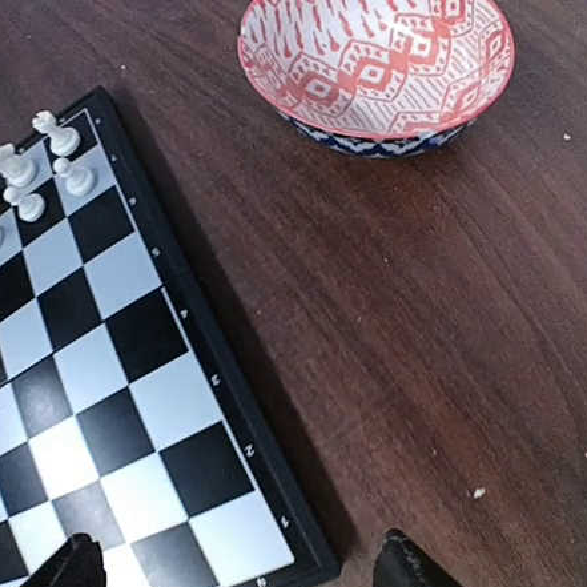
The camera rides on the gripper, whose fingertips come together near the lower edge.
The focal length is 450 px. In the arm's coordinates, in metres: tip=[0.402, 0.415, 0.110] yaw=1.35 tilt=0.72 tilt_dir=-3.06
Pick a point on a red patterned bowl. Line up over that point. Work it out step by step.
Red patterned bowl: at (380, 79)
Where the gripper would land: (286, 508)
Gap right in the picture ~ 0.060 m
Gap up in the picture ~ 0.194 m
Picture right, in the arm's axes = (cos(yaw), sin(yaw)) = (cos(1.35), sin(1.35)) = (0.219, 0.976)
Picture up, in the arm's axes = (-sin(yaw), cos(yaw)) = (-0.976, 0.219)
Move = gap right * picture right + gap up * picture up = 0.060 * (0.219, 0.976) + 0.194 * (-0.976, 0.219) = (-0.176, 0.101) m
Target = tip + move = (0.402, 0.415) + (-0.176, 0.101) = (0.226, 0.516) m
Length of the move = sqrt((-0.176)**2 + 0.101**2) = 0.203 m
Already lined up (within 0.02 m)? 0.203 >= 0.02, so no
